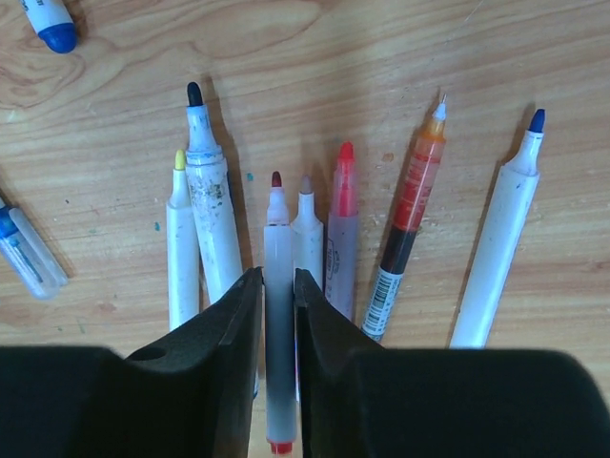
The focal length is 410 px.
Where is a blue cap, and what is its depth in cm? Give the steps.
Position in the image: (58, 35)
Opposite edges: (44, 41), (76, 36)
Size in pixels = sqrt((76 - 44)**2 + (41 - 36)**2) = 32 px
True size ~ 1.0 cm
Depth = focal length * true size / size in pixels = 410 * 1.0 / 32 = 12.8 cm
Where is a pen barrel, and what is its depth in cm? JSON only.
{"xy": [516, 185], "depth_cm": 13.6}
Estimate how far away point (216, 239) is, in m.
0.153
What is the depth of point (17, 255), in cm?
17.1
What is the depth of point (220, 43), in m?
0.137
